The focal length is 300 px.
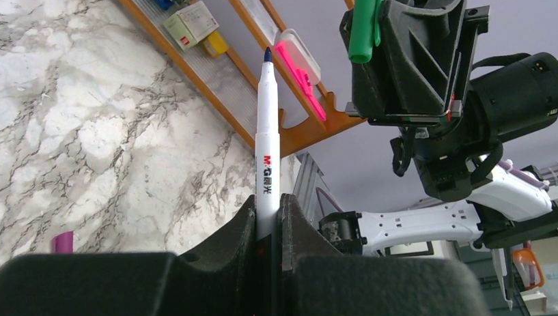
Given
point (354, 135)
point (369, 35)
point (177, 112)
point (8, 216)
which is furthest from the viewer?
point (354, 135)

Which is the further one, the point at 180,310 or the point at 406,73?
the point at 406,73

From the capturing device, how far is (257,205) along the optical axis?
4.52 inches

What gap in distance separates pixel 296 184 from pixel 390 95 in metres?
0.538

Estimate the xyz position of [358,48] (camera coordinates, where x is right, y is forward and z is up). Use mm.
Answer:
(37, 137, 51)

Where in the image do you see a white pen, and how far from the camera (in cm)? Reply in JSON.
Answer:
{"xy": [266, 133], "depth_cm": 12.0}

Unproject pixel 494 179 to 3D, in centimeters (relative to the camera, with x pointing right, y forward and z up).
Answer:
(27.0, 36.0, -2.7)

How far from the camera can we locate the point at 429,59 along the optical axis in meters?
0.174

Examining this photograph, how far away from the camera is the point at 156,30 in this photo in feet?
1.521

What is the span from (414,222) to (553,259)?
272.1cm

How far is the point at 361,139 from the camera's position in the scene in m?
0.773

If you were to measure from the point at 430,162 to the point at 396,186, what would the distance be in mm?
571

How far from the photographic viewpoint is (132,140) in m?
0.379

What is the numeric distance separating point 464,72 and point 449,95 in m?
0.030

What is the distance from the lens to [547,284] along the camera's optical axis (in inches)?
84.41

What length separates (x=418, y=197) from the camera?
0.846 meters

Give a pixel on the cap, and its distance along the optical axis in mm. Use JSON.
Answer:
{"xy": [364, 27], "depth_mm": 137}

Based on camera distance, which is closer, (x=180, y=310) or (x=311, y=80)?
(x=180, y=310)

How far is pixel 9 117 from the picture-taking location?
280 mm
